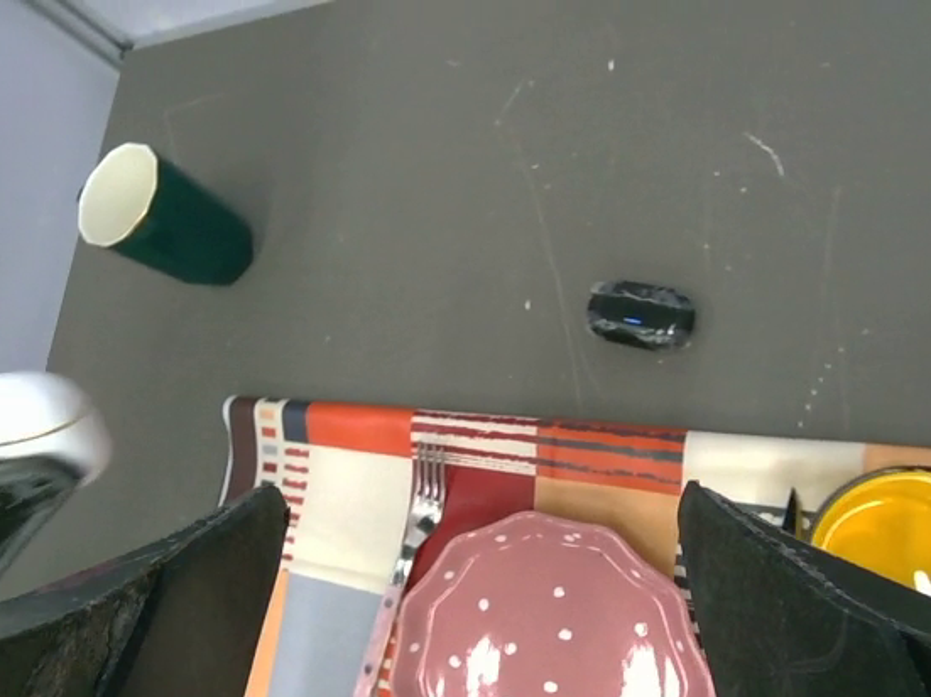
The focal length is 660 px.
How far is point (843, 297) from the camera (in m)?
0.382
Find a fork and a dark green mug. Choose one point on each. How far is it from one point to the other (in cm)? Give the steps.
Fork: pixel (428, 471), depth ≈ 45.5 cm
Dark green mug: pixel (144, 211), depth ≈ 47.2 cm
Offset in the image plane ≈ 27.7 cm
Depth offset = 47.2 - 45.5 = 1.7 cm
Straight-line distance = sqrt(offset in the image plane^2 + depth offset^2) = sqrt(27.7^2 + 1.7^2) = 27.8 cm
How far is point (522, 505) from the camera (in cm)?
42.7
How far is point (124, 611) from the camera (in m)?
0.083
